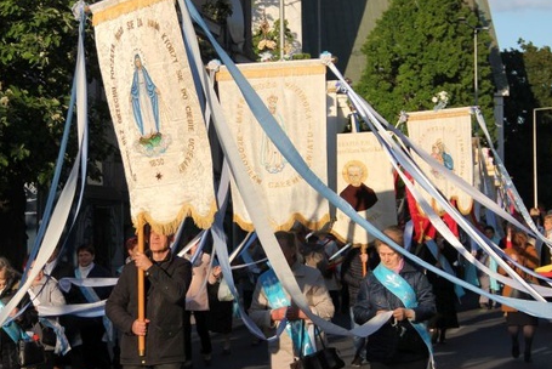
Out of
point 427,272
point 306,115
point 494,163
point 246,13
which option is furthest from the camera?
point 246,13

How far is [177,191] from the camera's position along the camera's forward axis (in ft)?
35.0

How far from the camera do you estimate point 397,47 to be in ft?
234

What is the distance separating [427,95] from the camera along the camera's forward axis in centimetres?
6952

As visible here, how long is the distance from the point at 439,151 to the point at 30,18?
32.4 feet

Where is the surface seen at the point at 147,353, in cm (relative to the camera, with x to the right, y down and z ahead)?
(-87, 114, 992)

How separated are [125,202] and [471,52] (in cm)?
4154

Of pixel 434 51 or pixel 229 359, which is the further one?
pixel 434 51

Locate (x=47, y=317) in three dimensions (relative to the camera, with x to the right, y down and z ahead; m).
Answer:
(-2.15, 1.25, 13.85)

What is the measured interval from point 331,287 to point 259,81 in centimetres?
713

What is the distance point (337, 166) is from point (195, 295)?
6.18 m

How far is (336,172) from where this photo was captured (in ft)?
66.8

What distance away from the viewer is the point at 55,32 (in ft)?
57.5

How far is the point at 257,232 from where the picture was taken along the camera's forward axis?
9.51 m

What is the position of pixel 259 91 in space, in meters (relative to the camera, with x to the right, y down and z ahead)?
(-0.20, -1.10, 17.43)

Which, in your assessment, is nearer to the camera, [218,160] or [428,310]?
[428,310]

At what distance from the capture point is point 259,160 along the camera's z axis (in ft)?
56.1

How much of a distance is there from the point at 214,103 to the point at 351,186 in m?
10.8

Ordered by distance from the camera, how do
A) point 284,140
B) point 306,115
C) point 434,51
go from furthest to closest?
point 434,51
point 306,115
point 284,140

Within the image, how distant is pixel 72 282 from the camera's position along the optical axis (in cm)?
1377

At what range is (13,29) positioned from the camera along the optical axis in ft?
56.8

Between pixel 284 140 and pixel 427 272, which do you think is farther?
pixel 427 272

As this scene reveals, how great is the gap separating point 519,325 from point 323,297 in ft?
25.3
